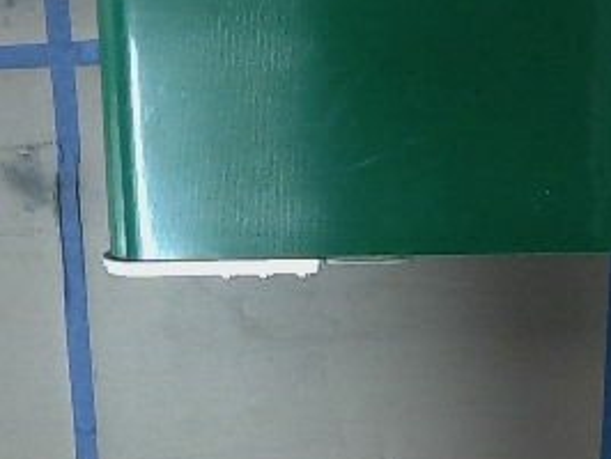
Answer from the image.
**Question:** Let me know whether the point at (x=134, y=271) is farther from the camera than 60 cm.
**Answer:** No.

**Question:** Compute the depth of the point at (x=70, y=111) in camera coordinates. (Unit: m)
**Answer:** It's about 0.452 m away.

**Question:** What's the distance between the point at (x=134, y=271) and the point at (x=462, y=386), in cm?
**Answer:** 17.1 cm or so.

